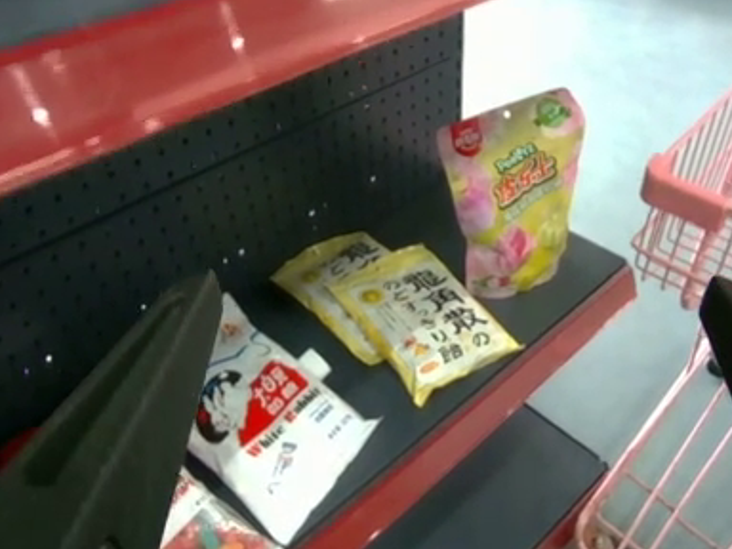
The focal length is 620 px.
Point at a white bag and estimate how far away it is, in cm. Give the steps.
Location: (277, 435)
Edges: (214, 470), (302, 365)
Apparent span = √((302 - 214)² + (470 - 365)²) = 137 px
True span ≈ 11.9 cm
Distance from the camera = focal length × true span / apparent span = 620 × 11.9 / 137 = 53.9 cm
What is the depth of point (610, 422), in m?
1.11
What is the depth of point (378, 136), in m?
0.75
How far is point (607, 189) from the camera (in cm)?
170.8
